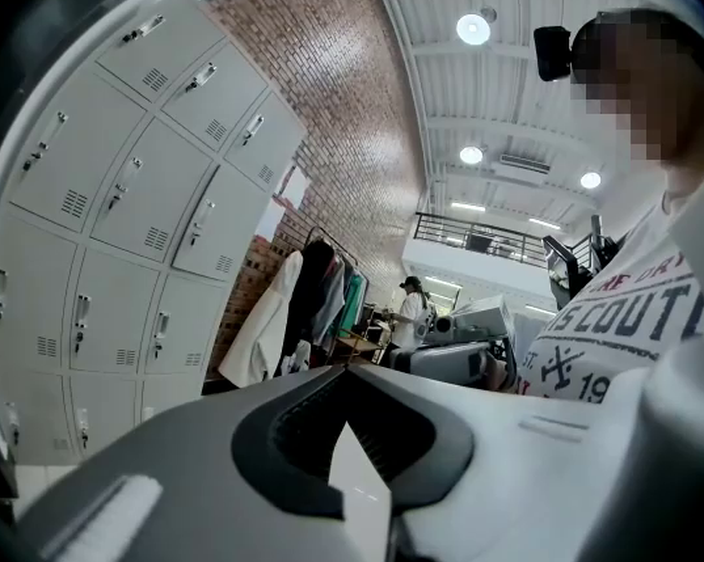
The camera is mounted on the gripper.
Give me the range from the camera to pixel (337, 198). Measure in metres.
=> 2.054 metres
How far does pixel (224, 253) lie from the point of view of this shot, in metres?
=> 0.732 metres
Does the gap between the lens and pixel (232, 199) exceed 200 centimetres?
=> no
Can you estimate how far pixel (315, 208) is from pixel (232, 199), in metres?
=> 1.171 metres
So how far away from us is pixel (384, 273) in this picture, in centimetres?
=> 424.9 centimetres
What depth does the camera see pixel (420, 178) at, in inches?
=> 195.7 inches
